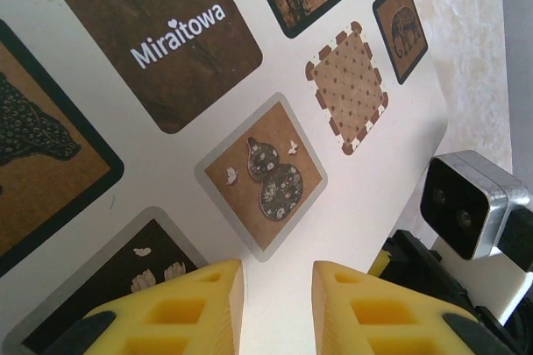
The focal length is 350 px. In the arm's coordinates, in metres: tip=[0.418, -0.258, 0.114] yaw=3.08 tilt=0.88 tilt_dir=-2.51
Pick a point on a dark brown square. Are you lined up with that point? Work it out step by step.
Dark brown square: at (156, 8)
Where the gripper would land, going straight down: (252, 269)
Error right in the picture ≈ -0.032 m
Error up in the picture ≈ 0.068 m
Picture right, in the arm's axes = (cos(yaw), sin(yaw)) = (cos(3.08), sin(3.08)) = (-0.998, 0.062)
Picture up, in the arm's axes = (-sin(yaw), cos(yaw)) = (-0.062, -0.998)
Move = error right × picture right + error up × picture up = -0.032 × (-0.998, 0.062) + 0.068 × (-0.062, -0.998) = (0.028, -0.070) m
Target = tip + move = (0.418, -0.258) + (0.028, -0.070) = (0.446, -0.328) m
Length of the move = √(0.028² + (-0.070)²) = 0.075 m
Lined up (within 0.02 m)? 0.075 ≥ 0.02, so no
